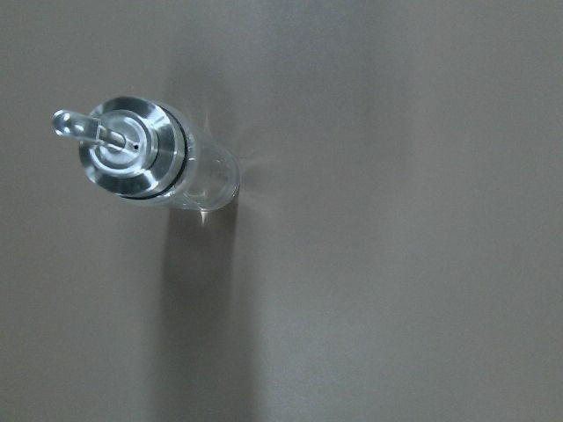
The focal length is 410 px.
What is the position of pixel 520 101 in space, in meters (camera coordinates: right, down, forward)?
(0.210, -0.096, 0.358)

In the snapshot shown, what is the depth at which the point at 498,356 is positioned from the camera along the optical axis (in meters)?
0.36

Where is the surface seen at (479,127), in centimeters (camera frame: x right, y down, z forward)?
(17.4, -7.3, 36.0)

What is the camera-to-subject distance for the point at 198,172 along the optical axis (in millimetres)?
241

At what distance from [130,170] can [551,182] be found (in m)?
0.35

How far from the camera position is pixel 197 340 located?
0.37 meters

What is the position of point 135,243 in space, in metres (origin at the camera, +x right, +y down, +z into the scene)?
(-0.134, 0.031, 0.372)

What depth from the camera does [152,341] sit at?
1.219 ft

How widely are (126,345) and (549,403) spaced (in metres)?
0.38

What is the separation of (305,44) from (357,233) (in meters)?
0.18

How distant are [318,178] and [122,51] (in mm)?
214

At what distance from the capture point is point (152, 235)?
0.37 metres

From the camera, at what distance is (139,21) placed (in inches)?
14.67

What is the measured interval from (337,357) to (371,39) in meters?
0.29

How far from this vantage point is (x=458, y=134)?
0.36 meters

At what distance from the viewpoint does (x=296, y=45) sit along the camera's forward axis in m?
0.37

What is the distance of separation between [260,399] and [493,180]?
0.937ft

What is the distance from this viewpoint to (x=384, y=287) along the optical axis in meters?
0.36
